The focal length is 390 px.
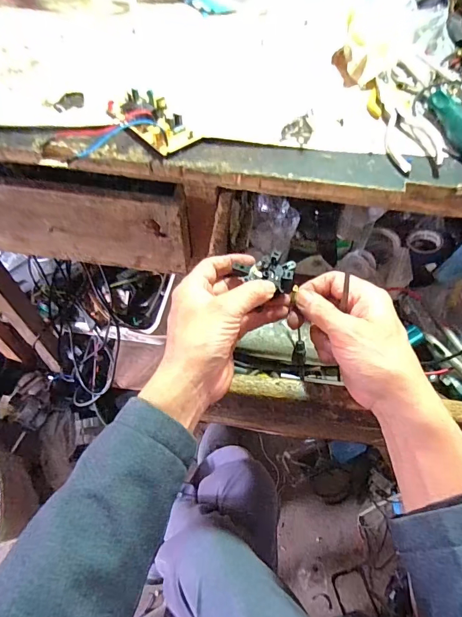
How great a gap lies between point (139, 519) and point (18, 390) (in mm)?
908

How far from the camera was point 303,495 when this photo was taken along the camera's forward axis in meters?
0.981

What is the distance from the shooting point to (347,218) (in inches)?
20.00

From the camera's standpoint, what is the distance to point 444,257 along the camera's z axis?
0.502 m

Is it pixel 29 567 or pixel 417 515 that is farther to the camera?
pixel 417 515

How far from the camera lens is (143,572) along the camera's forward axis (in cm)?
27.4

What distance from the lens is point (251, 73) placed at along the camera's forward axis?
474 mm

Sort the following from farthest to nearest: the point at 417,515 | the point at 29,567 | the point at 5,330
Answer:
the point at 5,330
the point at 417,515
the point at 29,567

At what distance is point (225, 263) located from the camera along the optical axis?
0.382 metres

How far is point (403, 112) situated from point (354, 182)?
0.375 ft

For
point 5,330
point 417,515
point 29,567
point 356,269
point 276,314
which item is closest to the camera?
point 29,567

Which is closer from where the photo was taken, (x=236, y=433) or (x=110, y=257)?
(x=110, y=257)

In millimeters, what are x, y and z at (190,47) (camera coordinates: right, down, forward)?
(-52, -334, 502)

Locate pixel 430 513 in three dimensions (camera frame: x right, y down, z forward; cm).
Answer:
(14.9, 15.2, 29.2)

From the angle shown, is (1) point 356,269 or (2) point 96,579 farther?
(1) point 356,269

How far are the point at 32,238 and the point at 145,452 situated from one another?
0.394 metres

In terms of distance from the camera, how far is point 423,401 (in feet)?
0.961

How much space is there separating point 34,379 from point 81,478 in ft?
2.953

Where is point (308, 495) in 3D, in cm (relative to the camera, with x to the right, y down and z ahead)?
(19.5, 46.6, 98.0)

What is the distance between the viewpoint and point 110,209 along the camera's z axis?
0.474 metres

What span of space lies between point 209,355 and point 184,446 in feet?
0.238

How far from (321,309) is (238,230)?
209mm

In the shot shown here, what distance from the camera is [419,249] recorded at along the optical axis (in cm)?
52.1
